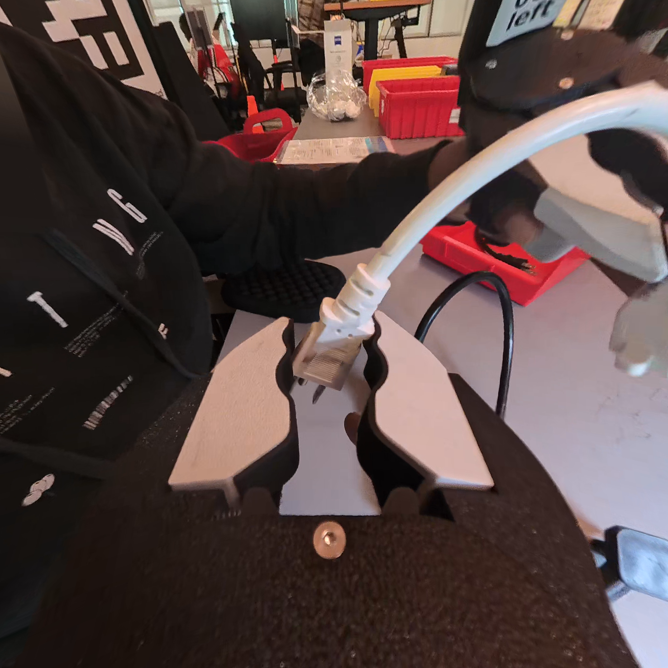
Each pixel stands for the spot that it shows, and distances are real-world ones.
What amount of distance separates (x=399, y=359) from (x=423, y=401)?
1.9 cm

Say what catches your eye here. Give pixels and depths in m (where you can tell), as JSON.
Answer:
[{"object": "black cable", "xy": [509, 339]}, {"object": "red bin", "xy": [470, 256], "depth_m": 0.409}, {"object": "pronged plug", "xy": [326, 352], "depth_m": 0.116}, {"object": "dark block", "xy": [645, 567], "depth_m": 0.182}]

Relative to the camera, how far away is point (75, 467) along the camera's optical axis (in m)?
0.210

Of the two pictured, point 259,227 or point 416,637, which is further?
point 259,227

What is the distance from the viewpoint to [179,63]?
0.922 meters

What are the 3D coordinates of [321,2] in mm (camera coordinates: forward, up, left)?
(2276, 2653, 95)

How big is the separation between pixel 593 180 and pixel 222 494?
0.584 feet

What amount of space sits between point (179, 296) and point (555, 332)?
1.515 feet

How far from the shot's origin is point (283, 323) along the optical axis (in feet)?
0.389

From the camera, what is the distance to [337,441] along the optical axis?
0.934ft

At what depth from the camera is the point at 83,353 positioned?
0.226m

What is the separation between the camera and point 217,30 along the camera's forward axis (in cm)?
387.0

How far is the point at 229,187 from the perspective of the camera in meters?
0.341

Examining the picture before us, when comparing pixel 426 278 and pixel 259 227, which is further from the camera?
pixel 426 278

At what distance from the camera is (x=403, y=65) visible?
4.432 ft

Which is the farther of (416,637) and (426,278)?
(426,278)

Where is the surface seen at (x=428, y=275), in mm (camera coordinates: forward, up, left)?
(462, 95, -153)

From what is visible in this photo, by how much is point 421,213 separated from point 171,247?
32.2 cm
